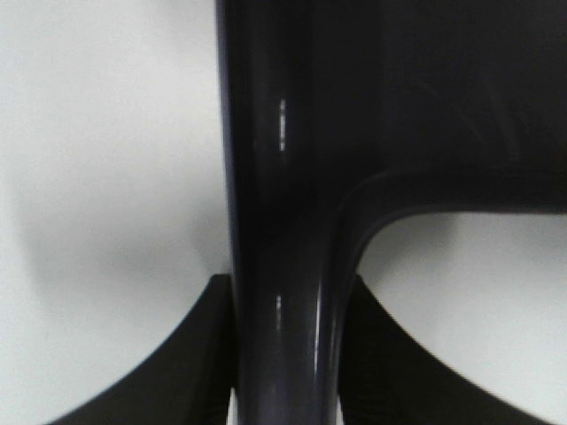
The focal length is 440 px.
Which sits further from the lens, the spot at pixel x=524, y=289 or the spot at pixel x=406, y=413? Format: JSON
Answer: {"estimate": "spot at pixel x=524, y=289"}
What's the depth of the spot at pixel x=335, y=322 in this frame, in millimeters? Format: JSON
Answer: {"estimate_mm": 110}
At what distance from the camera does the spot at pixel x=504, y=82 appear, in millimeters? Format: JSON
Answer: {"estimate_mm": 111}
